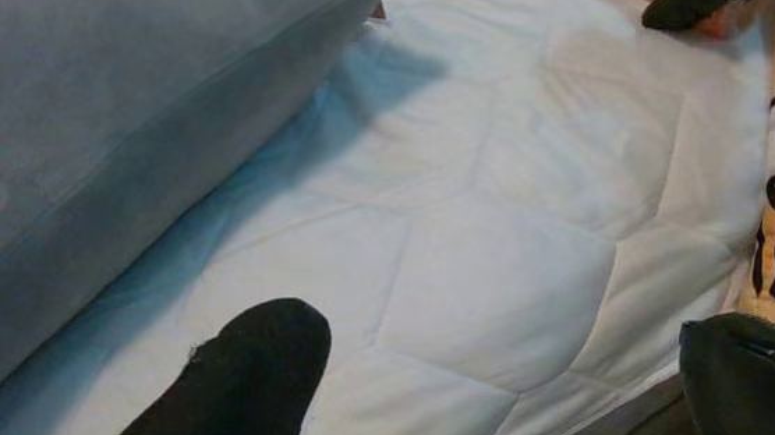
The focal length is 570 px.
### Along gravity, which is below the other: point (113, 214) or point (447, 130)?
It's point (447, 130).

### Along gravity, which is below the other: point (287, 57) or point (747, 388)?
Point (287, 57) is lower.

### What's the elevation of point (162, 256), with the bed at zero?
It's 0.0 centimetres up.

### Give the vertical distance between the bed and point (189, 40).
Its height is 11.4 centimetres.

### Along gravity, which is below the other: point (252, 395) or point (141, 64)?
Point (141, 64) is lower.

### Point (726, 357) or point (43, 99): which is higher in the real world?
Point (726, 357) is higher.

